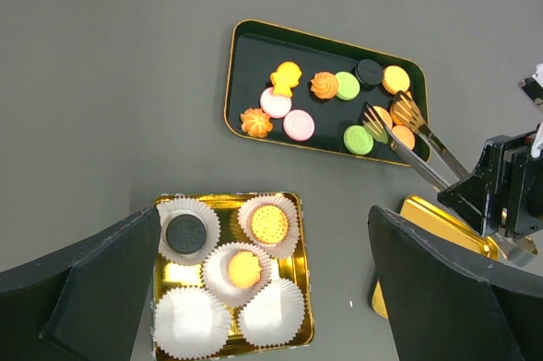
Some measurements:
Operator: To approach the cookies from its side facing away from the gripper, should you come in from the right or left, in the camera's view?
Robot: Right.
Operator: In the camera's view, which way, left or right, should the cookies be pushed to move it toward the gripper?
Robot: Left.
